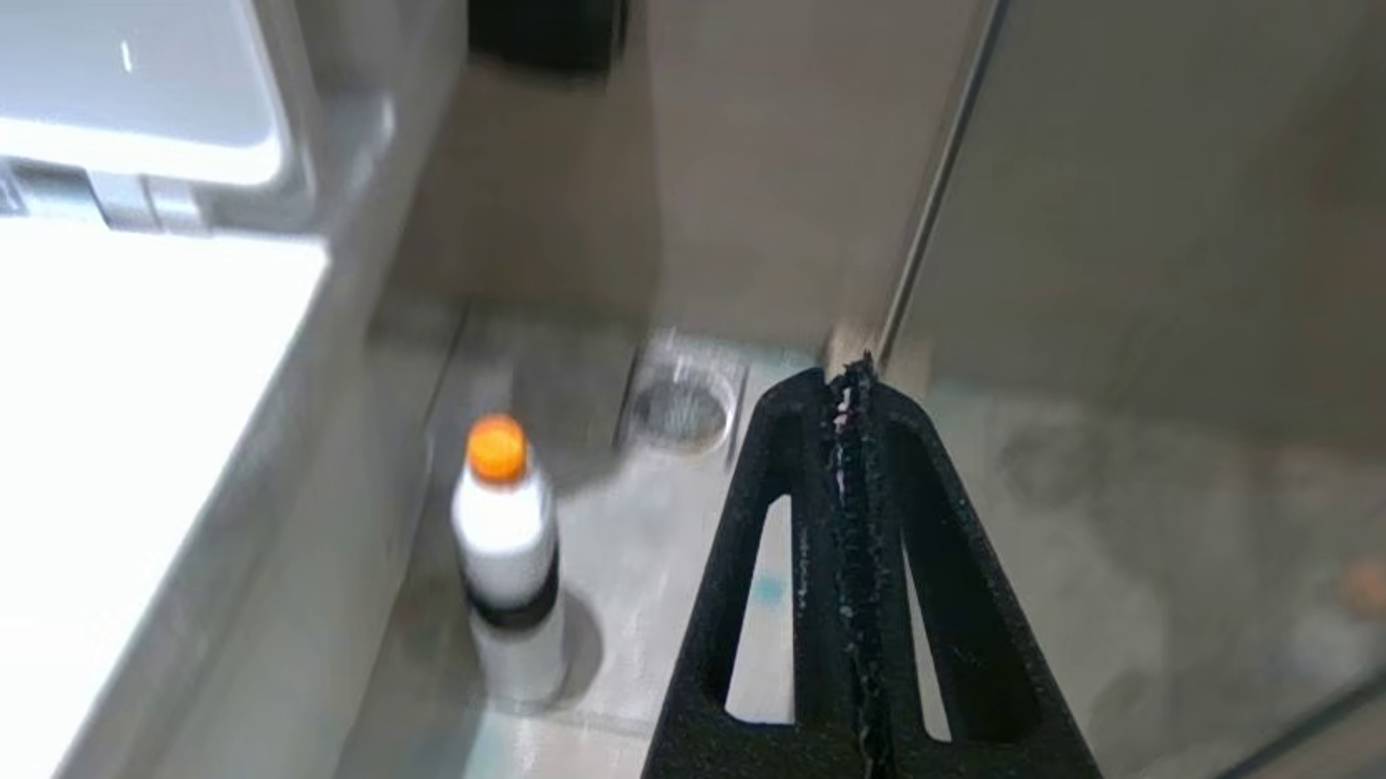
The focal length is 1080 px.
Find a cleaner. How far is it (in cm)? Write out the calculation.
Pixel: (500, 498)
Edges: (462, 566), (556, 556)
Span in the image = √((556 - 462)² + (566 - 556)²) = 95 px
True span ≈ 5.4 cm
Distance from the camera = focal length · true span / span in the image = 1080 · 5.4 / 95 = 61.4 cm
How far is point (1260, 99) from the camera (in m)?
0.693
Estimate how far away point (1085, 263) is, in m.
0.827
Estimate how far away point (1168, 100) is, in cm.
69.9
